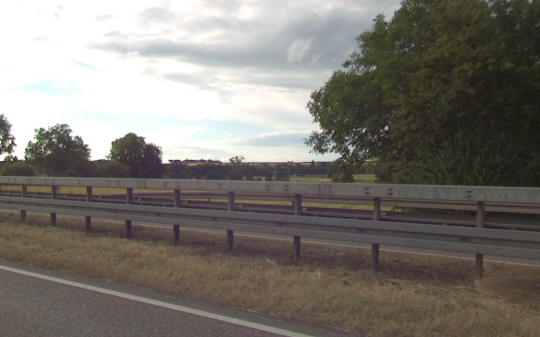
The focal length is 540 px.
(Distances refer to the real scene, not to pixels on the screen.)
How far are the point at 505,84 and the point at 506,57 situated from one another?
81.8 inches

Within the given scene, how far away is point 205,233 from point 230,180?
2478 millimetres

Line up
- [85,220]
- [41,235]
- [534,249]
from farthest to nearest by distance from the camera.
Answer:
[85,220], [41,235], [534,249]

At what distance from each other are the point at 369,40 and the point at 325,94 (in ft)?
10.7

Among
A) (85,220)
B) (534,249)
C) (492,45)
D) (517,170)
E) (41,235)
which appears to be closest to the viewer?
(534,249)

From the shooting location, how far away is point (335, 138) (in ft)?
91.3

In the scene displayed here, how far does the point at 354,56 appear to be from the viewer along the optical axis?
92.9 ft

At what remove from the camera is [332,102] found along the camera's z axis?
25698 mm

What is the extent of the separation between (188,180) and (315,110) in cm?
1890

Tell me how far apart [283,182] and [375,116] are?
52.3 feet

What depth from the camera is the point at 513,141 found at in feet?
62.4

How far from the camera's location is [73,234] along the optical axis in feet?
35.5

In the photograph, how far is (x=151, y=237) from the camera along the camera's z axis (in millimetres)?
11040

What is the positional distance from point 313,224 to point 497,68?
11660 mm

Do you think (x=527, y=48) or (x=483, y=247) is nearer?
(x=483, y=247)

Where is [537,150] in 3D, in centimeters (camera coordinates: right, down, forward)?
(837, -57, 1878)

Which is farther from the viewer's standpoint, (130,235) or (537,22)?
(537,22)

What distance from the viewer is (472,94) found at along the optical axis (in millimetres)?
19067

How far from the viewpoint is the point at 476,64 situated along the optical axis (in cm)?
1811

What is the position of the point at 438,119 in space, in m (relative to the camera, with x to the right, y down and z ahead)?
(5.64, -1.63, 19.55)

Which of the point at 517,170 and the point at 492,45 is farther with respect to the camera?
the point at 517,170

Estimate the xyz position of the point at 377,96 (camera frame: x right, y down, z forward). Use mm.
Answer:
(4581, -3066, 24631)

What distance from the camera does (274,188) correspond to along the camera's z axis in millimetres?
8836
